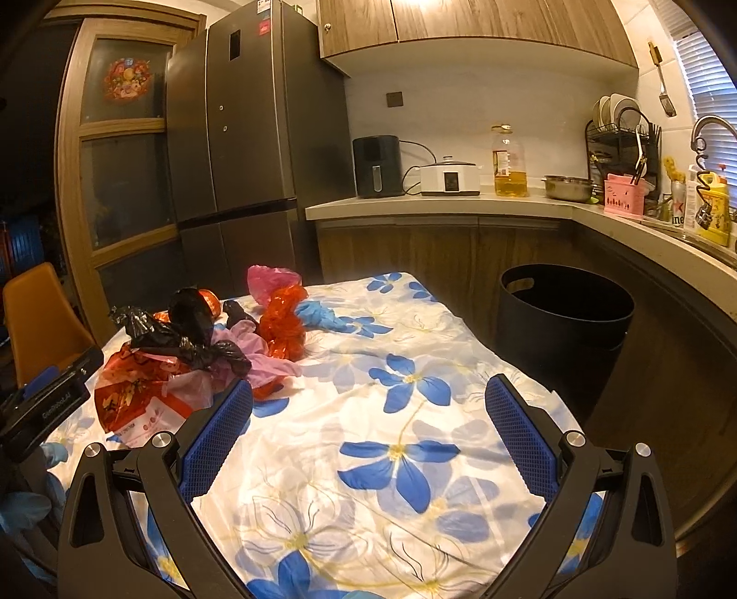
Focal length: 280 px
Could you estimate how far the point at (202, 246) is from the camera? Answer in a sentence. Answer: The range from the camera to the point at (202, 246) is 1151 mm.
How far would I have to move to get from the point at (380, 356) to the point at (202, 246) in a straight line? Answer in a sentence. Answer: The segment joining the point at (380, 356) and the point at (202, 246) has a length of 1152 mm.
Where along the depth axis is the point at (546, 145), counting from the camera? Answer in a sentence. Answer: The depth at the point at (546, 145) is 1092 mm.
